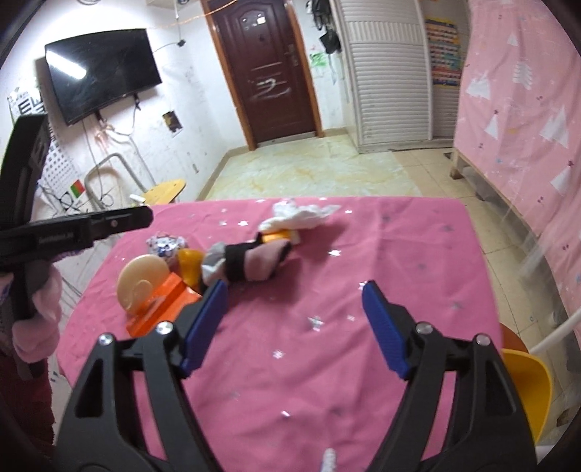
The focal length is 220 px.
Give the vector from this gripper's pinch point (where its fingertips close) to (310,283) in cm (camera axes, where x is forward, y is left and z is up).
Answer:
(7.8, -1.4, -1.4)

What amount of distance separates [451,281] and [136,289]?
1.060ft

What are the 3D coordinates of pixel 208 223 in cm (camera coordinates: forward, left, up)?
(31.3, 12.6, 0.8)

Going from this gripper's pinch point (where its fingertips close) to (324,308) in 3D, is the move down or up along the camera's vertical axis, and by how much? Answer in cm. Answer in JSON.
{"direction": "down", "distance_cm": 3.2}

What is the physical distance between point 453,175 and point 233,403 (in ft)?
6.22

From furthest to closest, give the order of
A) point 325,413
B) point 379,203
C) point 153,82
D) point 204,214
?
point 153,82 > point 204,214 > point 379,203 > point 325,413

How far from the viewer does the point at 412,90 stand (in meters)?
1.47

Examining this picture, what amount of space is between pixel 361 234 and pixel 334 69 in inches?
88.37

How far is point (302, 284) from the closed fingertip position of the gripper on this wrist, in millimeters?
81

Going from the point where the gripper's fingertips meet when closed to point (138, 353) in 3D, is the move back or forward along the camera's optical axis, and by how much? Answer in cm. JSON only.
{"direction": "back", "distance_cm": 7.1}

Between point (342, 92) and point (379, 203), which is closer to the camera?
point (379, 203)

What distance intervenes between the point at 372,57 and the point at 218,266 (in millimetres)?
1930

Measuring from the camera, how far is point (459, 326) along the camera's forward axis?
0.14 meters

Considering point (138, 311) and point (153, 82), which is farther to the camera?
point (153, 82)

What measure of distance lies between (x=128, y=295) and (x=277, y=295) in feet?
0.56

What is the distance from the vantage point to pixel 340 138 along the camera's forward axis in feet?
7.54

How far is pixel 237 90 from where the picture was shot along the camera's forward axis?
2114 mm

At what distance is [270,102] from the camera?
7.315 feet

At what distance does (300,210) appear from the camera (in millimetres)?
227

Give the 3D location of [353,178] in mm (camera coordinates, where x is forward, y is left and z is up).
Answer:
(1673, -460, 398)

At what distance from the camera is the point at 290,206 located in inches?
10.64

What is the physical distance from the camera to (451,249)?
0.19 meters

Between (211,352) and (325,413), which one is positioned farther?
(211,352)

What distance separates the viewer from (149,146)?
1.25 metres

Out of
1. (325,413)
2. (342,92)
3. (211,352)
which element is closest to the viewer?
(325,413)

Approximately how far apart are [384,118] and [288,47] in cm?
128.4

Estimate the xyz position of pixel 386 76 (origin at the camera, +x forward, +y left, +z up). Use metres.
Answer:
(1.419, -0.767, 1.266)
